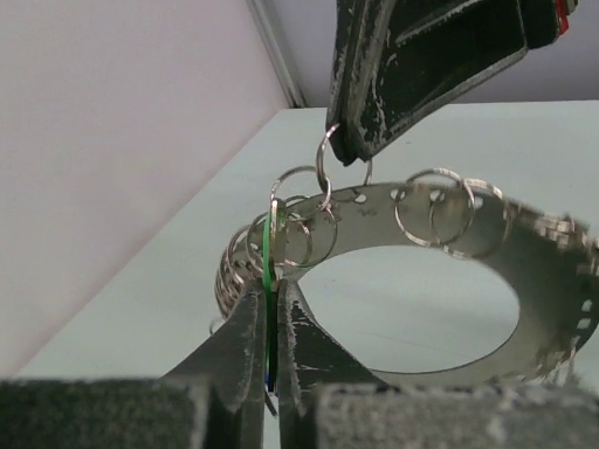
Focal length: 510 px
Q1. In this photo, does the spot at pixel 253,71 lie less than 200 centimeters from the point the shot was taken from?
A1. Yes.

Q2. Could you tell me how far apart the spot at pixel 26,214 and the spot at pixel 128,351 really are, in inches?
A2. About 9.1 inches.

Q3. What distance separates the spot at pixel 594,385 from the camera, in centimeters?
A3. About 39.7 centimeters.

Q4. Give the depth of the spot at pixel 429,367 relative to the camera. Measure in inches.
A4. About 18.0 inches.

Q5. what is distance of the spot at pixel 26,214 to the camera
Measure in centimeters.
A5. About 65.3 centimeters.

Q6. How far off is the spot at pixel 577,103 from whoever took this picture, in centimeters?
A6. About 67.7 centimeters.

